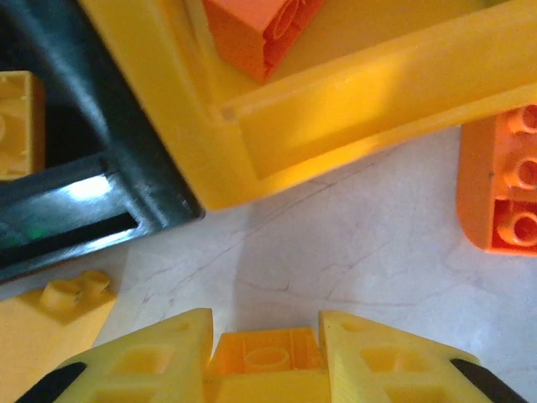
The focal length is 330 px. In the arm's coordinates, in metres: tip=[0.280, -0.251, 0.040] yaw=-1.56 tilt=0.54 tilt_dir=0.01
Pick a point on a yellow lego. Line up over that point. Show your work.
Yellow lego: at (51, 323)
Spot straight below the gripper: (265, 308)
Error right in the picture ~ -0.057 m
Error up in the picture ~ 0.003 m
Picture right, in the arm's axes = (cos(yaw), sin(yaw)) = (cos(-1.56), sin(-1.56)) = (0.011, -1.000)
Picture up, in the arm's axes = (-sin(yaw), cos(yaw)) = (1.000, 0.011)
Move = error right * picture right + error up * picture up = -0.057 * (0.011, -1.000) + 0.003 * (1.000, 0.011) = (0.002, 0.057) m
New position = tip + move = (0.280, -0.251) + (0.002, 0.057) = (0.282, -0.194) m
Distance to move = sqrt(0.002**2 + 0.057**2) = 0.057 m
Lined up already (within 0.02 m)? 0.057 >= 0.02, so no
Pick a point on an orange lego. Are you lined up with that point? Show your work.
Orange lego: at (254, 31)
Spot straight below the gripper: (265, 308)
Error right in the picture ~ -0.003 m
Error up in the picture ~ 0.077 m
Picture right, in the arm's axes = (cos(yaw), sin(yaw)) = (cos(-1.56), sin(-1.56)) = (0.011, -1.000)
Picture up, in the arm's axes = (-sin(yaw), cos(yaw)) = (1.000, 0.011)
Move = error right * picture right + error up * picture up = -0.003 * (0.011, -1.000) + 0.077 * (1.000, 0.011) = (0.077, 0.004) m
New position = tip + move = (0.280, -0.251) + (0.077, 0.004) = (0.357, -0.247) m
Distance to move = sqrt(0.077**2 + 0.004**2) = 0.077 m
Lined up (within 0.02 m)? 0.077 >= 0.02, so no
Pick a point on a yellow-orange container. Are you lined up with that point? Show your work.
Yellow-orange container: at (381, 73)
Spot straight below the gripper: (265, 308)
Error right in the picture ~ 0.025 m
Error up in the picture ~ 0.061 m
Picture right, in the arm's axes = (cos(yaw), sin(yaw)) = (cos(-1.56), sin(-1.56)) = (0.011, -1.000)
Picture up, in the arm's axes = (-sin(yaw), cos(yaw)) = (1.000, 0.011)
Move = error right * picture right + error up * picture up = 0.025 * (0.011, -1.000) + 0.061 * (1.000, 0.011) = (0.061, -0.024) m
New position = tip + move = (0.280, -0.251) + (0.061, -0.024) = (0.341, -0.275) m
Distance to move = sqrt(0.061**2 + (-0.024)**2) = 0.066 m
Lined up (within 0.02 m)? 0.066 >= 0.02, so no
